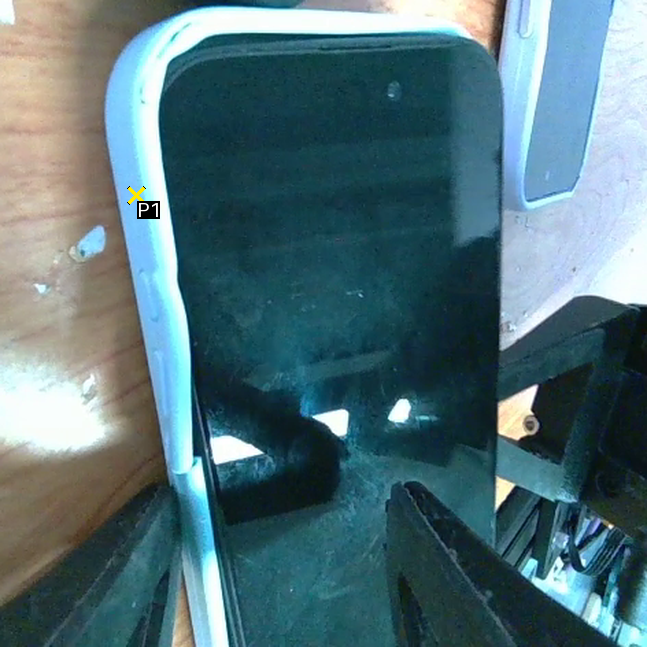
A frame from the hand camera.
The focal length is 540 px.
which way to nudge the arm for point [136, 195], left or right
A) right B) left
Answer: B
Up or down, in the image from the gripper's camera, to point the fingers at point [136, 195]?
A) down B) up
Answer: B
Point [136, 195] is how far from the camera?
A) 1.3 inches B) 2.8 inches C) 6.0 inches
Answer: B
